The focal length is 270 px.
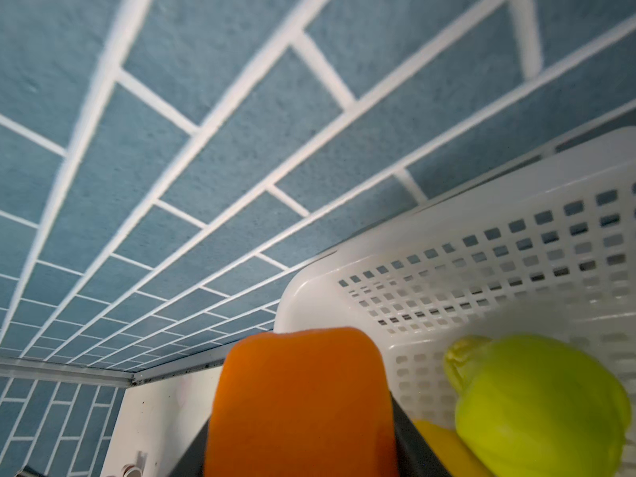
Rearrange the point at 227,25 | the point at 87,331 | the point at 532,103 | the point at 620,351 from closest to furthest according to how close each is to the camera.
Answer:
the point at 227,25
the point at 532,103
the point at 620,351
the point at 87,331

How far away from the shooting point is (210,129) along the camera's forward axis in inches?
5.11

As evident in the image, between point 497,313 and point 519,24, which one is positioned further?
point 497,313

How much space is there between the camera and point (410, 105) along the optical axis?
125 millimetres

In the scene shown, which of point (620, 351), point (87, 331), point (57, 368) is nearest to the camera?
point (620, 351)

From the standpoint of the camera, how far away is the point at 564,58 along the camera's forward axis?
4.44 inches

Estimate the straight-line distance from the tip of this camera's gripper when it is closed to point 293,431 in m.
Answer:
0.033

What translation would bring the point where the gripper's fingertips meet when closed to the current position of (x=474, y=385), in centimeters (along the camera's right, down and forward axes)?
(8.7, 1.7, 4.9)

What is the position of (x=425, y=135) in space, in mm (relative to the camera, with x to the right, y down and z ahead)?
(53, -47, 137)

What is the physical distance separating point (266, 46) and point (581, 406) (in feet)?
0.599

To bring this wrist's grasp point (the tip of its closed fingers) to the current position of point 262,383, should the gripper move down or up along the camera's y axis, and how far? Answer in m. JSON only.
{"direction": "up", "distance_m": 0.020}

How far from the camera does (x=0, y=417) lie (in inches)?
19.61

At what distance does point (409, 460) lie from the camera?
0.067 metres

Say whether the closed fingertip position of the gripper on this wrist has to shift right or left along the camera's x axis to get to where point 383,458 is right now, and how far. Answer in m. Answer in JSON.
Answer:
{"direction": "right", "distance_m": 0.023}

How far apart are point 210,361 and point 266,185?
401 mm

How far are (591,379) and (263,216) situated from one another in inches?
7.07

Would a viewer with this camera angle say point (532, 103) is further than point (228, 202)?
No

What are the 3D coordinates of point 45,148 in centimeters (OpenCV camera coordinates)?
(-14.3, -4.4, 13.5)

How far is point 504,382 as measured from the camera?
128 mm

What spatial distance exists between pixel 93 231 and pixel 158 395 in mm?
451

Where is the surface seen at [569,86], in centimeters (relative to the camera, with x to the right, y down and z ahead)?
(10.4, -5.9, 12.1)

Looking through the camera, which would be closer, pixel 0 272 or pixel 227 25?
pixel 227 25

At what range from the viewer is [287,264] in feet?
0.767

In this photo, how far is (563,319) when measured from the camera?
175mm

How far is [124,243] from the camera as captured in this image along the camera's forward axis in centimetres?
20.5

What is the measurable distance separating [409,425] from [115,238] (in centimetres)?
22.4

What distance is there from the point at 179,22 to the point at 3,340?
63.5 centimetres
